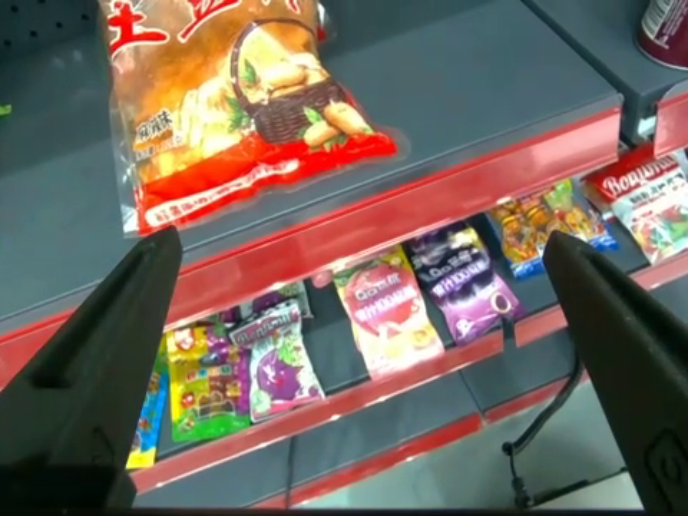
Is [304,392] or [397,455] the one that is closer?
[304,392]

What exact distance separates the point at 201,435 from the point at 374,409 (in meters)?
0.447

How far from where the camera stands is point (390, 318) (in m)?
0.655

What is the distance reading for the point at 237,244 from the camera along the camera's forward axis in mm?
292

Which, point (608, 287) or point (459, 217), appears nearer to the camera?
point (608, 287)

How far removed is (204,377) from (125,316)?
1.953 feet

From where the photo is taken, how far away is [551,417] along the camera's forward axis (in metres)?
1.025

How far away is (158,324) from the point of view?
109 mm

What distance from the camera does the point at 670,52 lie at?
323mm

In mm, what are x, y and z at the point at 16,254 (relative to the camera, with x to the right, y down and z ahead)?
(-218, -2, 308)

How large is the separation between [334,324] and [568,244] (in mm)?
577

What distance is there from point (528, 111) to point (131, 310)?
300mm

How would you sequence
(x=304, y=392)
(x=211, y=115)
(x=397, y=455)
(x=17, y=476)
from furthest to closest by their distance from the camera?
1. (x=397, y=455)
2. (x=304, y=392)
3. (x=211, y=115)
4. (x=17, y=476)

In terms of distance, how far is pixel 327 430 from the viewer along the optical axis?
95.2 cm

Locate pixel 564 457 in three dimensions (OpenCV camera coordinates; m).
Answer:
(0.457, 0.417, 0.992)

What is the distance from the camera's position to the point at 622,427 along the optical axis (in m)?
0.095

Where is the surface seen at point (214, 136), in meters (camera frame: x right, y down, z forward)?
(-0.078, -0.072, 0.283)

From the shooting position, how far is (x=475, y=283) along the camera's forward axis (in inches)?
26.58

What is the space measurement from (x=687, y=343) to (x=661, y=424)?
0.055ft

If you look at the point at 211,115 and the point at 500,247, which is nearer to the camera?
the point at 211,115

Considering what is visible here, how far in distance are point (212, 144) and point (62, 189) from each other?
13.4 centimetres

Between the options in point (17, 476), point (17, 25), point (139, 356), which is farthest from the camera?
point (17, 25)

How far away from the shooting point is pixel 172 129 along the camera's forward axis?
28.5cm
